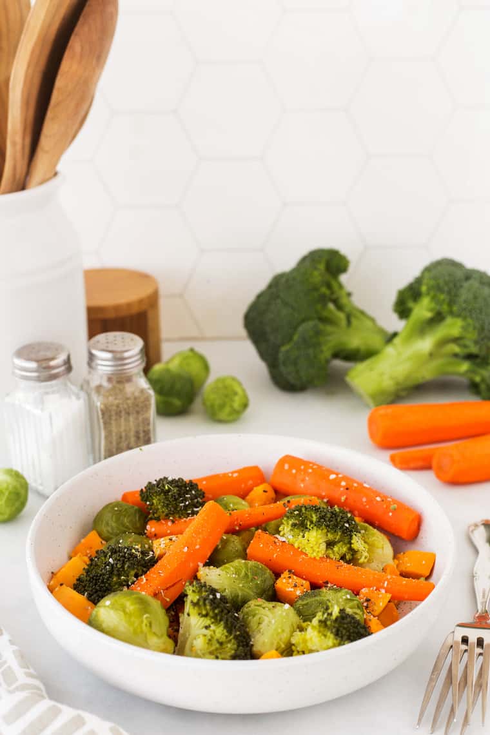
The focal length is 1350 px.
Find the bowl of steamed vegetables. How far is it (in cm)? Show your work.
Position in the image: (241, 570)
Opposite edges: (29, 572), (449, 570)
Span in the image = √((449 - 29)² + (572 - 570)²) = 420 px
Physical span ≈ 23.2 cm
Depth = focal length · physical span / span in the image = 1350 · 23.2 / 420 = 74.6 cm
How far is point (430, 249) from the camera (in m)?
1.126
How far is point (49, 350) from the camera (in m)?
0.867
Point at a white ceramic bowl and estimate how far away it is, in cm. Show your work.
Position in the image: (229, 676)
Opposite edges: (29, 561), (441, 608)
Span in the image = √((441 - 29)² + (608 - 561)²) = 415 px
Physical span ≈ 20.9 cm
Depth = focal length · physical span / span in the image = 1350 · 20.9 / 415 = 68.0 cm
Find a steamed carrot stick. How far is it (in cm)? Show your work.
Position in the image: (331, 568)
Opposite edges: (248, 548), (427, 594)
Span in the image = √((427 - 248)² + (594 - 548)²) = 185 px
Physical span ≈ 10.3 cm
Depth = focal length · physical span / span in the image = 1350 · 10.3 / 185 = 75.2 cm
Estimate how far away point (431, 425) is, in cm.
96.2
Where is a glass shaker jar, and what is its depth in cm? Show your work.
Position in the image: (119, 394)
Opposite edges: (115, 331), (122, 450)
Span in the image = √((122 - 115)² + (450 - 331)²) = 119 px
Physical span ≈ 8.0 cm
Depth = focal length · physical span / span in the image = 1350 · 8.0 / 119 = 90.8 cm
